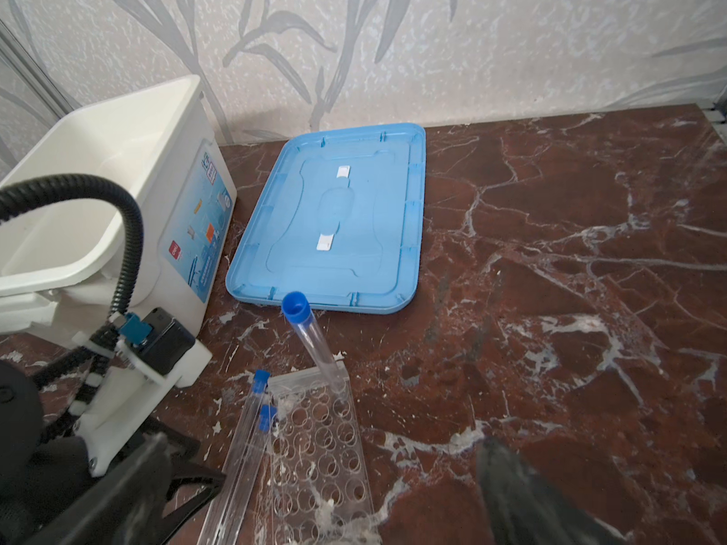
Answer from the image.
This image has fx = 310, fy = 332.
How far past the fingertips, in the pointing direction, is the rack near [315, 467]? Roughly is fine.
~0.11 metres

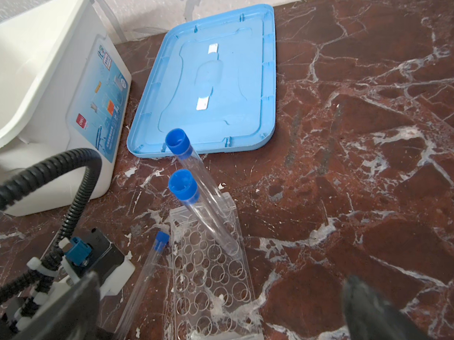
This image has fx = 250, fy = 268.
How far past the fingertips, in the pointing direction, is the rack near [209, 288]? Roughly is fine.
~0.11 metres

